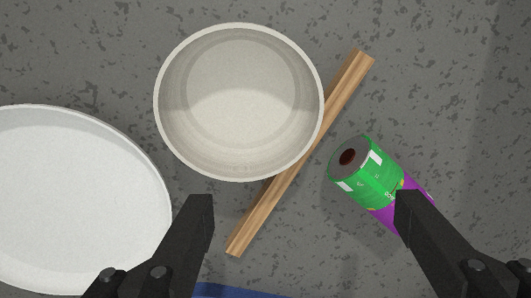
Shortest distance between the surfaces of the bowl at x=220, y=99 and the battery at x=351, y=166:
2.8 centimetres
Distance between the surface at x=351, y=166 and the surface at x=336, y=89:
4.3 centimetres
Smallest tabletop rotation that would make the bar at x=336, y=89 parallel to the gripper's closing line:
58 deg
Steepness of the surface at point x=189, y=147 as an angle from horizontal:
76 deg
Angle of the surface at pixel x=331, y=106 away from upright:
90 deg
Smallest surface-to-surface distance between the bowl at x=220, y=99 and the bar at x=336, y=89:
0.6 centimetres
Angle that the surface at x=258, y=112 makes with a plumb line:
90 deg
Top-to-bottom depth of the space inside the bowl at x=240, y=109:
2.4 centimetres
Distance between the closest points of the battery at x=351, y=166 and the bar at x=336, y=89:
1.5 centimetres
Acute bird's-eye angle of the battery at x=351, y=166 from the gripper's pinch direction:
45 deg
